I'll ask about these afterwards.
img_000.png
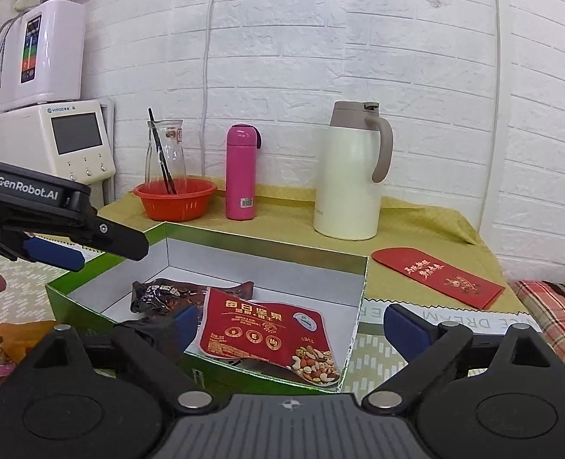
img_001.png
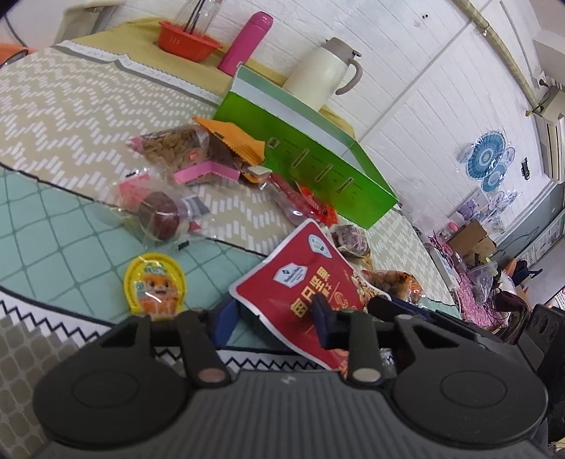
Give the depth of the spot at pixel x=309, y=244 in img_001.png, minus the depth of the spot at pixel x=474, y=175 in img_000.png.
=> -39.8cm
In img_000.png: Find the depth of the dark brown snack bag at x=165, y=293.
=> About 34.0cm
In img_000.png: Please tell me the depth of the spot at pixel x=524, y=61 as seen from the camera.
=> About 49.4cm
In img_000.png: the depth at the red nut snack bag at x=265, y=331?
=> About 27.5cm
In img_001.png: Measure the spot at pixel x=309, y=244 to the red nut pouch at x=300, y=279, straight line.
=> About 4.5cm
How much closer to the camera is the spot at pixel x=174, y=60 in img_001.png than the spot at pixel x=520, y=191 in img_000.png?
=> 17.2cm
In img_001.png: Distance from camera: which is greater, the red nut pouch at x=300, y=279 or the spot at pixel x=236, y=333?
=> The red nut pouch at x=300, y=279
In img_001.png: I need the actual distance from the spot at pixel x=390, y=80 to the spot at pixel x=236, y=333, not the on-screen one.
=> About 92.1cm
